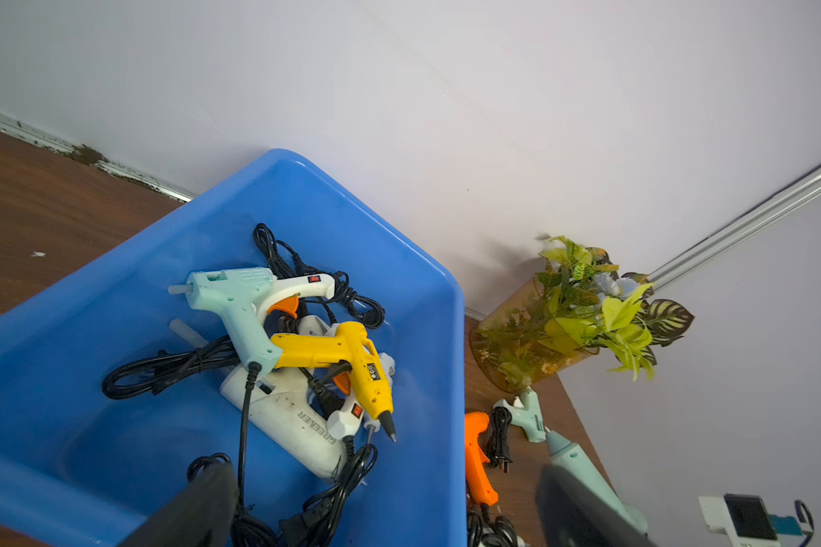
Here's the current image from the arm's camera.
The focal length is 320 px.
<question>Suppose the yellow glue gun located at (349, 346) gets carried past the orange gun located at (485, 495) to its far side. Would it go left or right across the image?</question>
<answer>Right</answer>
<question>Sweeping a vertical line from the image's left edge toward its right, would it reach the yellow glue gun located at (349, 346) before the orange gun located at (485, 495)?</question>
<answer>Yes</answer>
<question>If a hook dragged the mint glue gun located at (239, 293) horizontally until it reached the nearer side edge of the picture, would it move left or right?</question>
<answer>Left</answer>
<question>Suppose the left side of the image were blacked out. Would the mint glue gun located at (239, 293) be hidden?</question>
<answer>Yes</answer>
